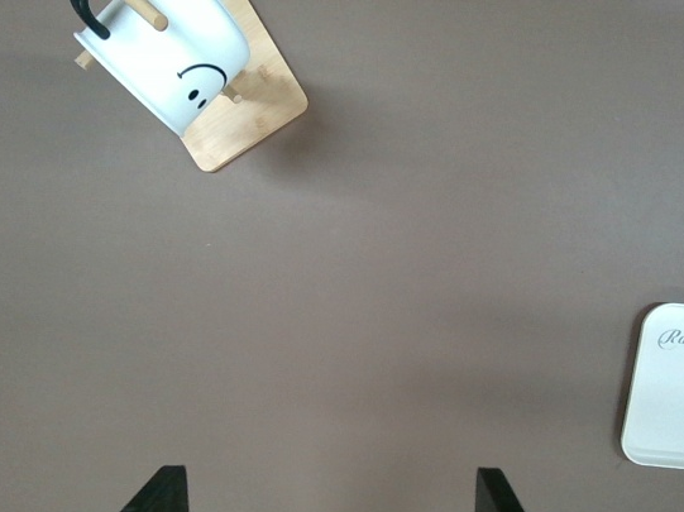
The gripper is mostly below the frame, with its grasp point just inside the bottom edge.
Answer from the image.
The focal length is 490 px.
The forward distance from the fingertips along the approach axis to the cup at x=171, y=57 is 19 cm.
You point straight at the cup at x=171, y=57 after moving 12 cm to the left and 22 cm up.
